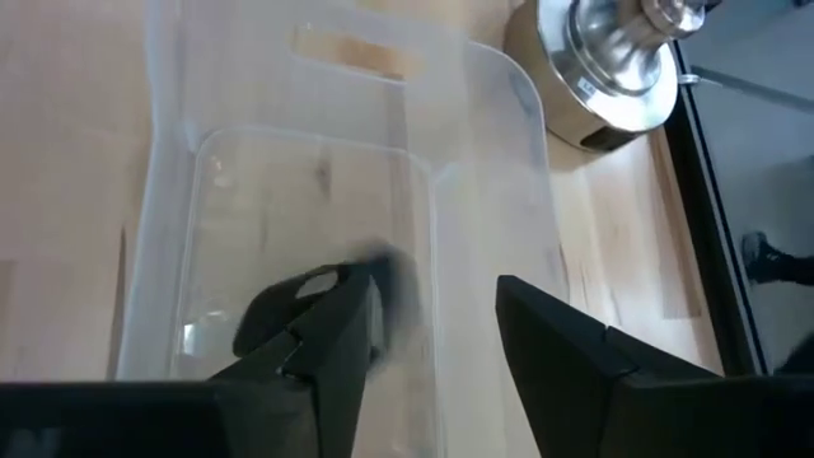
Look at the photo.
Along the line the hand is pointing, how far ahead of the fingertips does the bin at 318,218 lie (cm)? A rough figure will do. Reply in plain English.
10 cm or so.
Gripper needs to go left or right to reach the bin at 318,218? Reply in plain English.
Looks like left.
